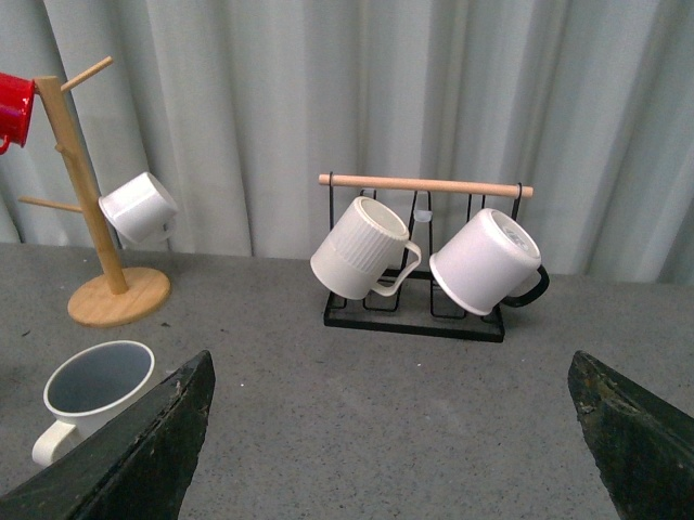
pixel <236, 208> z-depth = 66.4 cm
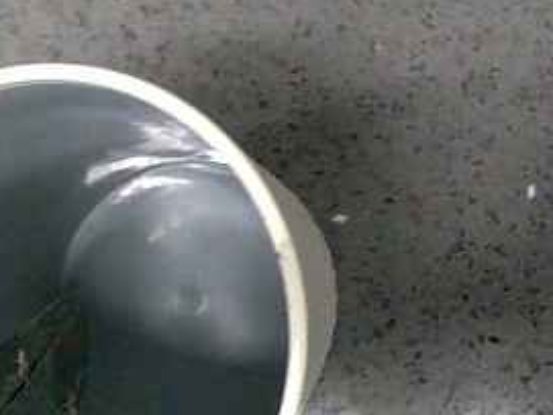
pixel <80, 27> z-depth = 22.5 cm
